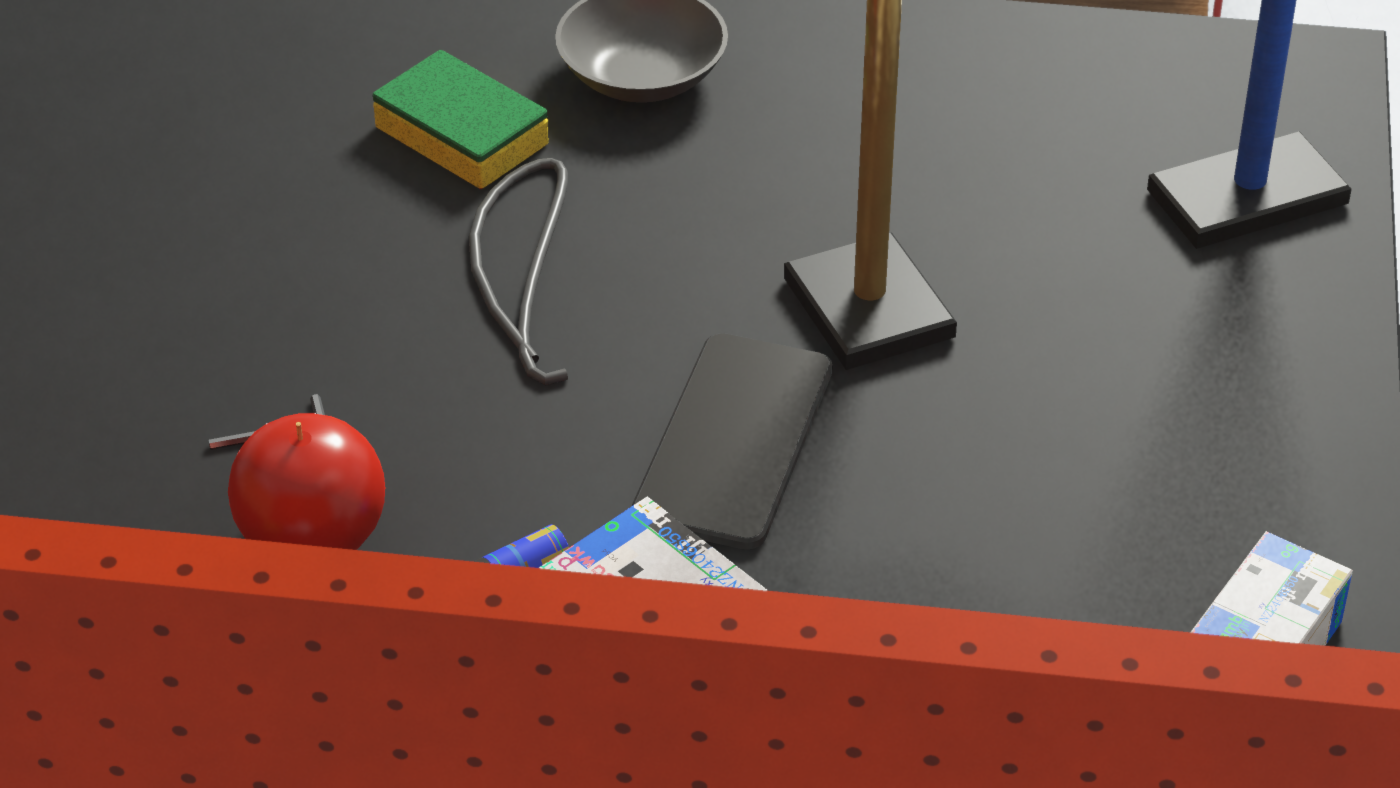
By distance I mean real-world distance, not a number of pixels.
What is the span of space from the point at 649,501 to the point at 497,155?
33.2cm

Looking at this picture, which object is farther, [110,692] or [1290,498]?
[1290,498]

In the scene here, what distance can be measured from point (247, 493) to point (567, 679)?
678 mm

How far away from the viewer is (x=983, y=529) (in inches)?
61.20

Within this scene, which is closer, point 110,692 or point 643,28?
point 110,692

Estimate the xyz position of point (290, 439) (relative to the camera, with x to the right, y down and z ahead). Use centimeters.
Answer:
(-20.1, 2.2, 150.0)

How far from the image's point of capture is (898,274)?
1.67m

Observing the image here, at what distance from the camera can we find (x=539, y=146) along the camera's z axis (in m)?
1.77

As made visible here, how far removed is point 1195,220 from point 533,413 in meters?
0.39

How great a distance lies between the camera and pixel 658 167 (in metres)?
1.76

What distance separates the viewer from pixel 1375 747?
818 mm

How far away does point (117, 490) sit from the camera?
1575 mm

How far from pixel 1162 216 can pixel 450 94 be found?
41.5 centimetres

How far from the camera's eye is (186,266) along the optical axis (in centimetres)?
170.1

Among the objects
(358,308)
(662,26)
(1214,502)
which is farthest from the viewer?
(662,26)

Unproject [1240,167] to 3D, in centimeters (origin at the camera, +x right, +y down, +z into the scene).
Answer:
(30.4, -12.7, 172.0)

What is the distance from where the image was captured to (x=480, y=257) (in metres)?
1.70
